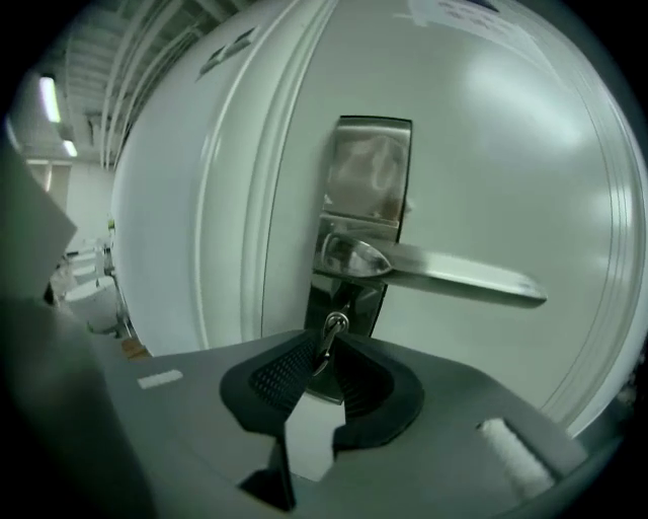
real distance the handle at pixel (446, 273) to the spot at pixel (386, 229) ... 6 centimetres
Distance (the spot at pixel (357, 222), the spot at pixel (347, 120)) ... 10 centimetres
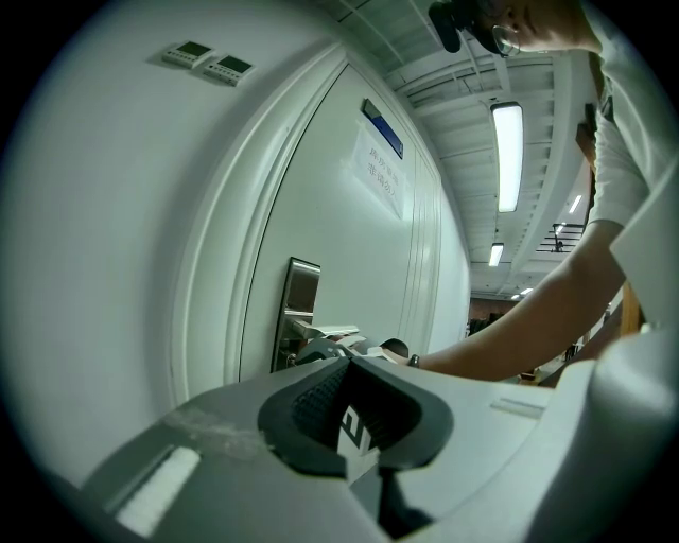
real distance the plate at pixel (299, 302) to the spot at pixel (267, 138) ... 32 centimetres
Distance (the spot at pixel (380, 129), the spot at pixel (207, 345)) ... 82 centimetres
